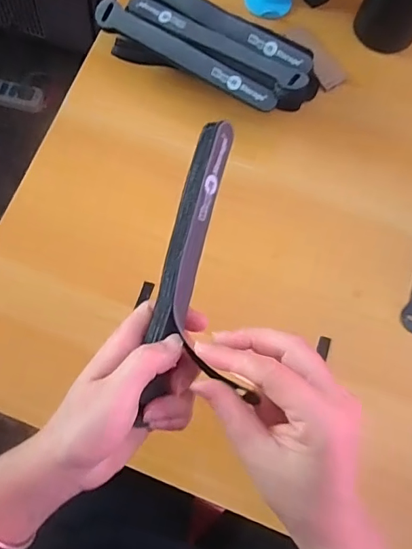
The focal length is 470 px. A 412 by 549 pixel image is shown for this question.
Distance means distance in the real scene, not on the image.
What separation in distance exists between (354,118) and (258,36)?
0.135 meters

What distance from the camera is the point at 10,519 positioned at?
26.6 centimetres

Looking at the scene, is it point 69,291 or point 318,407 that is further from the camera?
point 69,291

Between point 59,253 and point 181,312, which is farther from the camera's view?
point 59,253

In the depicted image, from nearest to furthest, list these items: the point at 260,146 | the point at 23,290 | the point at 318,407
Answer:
the point at 318,407 → the point at 23,290 → the point at 260,146

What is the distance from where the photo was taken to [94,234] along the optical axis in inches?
17.88

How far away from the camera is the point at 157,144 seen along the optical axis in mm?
485

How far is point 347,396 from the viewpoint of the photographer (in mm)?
276

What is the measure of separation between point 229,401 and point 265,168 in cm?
29.1

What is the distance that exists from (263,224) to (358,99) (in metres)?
0.186

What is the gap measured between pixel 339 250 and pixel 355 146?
0.405 feet

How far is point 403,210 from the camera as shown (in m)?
0.490

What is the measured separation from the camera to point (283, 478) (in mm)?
268

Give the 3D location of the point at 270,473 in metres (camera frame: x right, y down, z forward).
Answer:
(0.033, 0.108, 0.270)

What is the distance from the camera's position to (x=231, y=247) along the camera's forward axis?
0.450 m

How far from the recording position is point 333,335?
439mm

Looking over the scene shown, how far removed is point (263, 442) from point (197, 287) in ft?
0.585

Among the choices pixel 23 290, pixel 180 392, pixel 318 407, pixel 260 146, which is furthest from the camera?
pixel 260 146

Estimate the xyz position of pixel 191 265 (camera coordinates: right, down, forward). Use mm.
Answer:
(-10, -6, 301)

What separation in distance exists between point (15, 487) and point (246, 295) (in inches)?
9.71

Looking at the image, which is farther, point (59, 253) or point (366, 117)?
point (366, 117)

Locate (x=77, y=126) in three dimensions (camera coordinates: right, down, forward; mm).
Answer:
(-133, -153, 461)

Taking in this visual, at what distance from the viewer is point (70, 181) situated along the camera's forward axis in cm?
44.9
